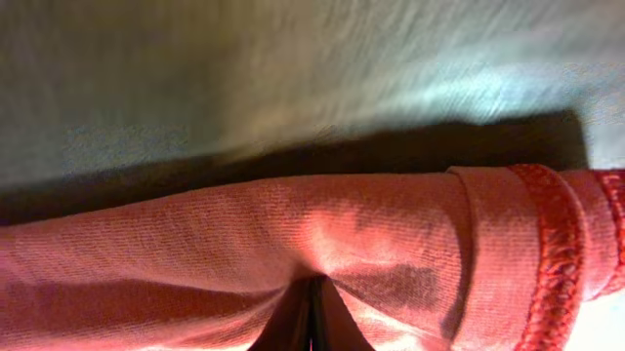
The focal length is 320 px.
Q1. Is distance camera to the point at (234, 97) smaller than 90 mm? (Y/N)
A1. Y

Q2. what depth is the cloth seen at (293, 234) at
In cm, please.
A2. Approximately 7.9 cm.

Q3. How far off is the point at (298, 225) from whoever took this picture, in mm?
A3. Depth: 78 mm.

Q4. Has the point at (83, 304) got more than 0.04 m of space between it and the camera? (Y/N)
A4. Y

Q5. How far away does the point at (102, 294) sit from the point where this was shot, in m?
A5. It's roughly 0.092 m from the lens.

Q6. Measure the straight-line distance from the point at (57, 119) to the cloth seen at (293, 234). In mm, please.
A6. About 59 mm.

